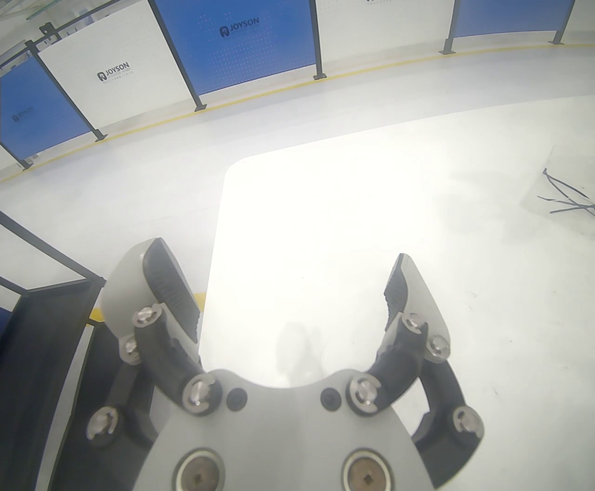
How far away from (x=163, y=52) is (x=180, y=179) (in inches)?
61.34

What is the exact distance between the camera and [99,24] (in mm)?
1909

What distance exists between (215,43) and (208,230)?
215.2 cm

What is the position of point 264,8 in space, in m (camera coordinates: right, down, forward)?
(-0.240, -2.287, 1.999)

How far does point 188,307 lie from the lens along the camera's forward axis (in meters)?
0.112

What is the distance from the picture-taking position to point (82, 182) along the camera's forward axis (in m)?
2.286

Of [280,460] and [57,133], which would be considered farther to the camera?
[57,133]

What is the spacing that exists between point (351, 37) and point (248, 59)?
3.680 ft

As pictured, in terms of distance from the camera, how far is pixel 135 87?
2430 millimetres

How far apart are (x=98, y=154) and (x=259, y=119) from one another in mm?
2130

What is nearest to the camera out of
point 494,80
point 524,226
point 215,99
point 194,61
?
point 524,226

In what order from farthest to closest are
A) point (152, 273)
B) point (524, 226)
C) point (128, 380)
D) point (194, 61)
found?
point (194, 61) > point (524, 226) > point (152, 273) > point (128, 380)

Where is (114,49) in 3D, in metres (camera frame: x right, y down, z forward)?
(-1.822, -2.039, 2.107)

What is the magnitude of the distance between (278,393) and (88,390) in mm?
1224

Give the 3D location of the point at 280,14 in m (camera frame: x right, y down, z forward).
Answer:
(-0.084, -2.266, 2.045)

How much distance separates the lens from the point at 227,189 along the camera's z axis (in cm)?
42.2

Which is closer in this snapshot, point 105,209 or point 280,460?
point 280,460

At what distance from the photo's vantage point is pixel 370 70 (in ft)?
7.740

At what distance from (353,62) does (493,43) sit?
64.44 inches

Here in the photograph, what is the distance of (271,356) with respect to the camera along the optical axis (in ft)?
0.770

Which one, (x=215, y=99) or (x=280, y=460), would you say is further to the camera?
(x=215, y=99)

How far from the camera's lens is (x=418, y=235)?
0.281 meters

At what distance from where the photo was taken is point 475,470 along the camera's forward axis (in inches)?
5.82
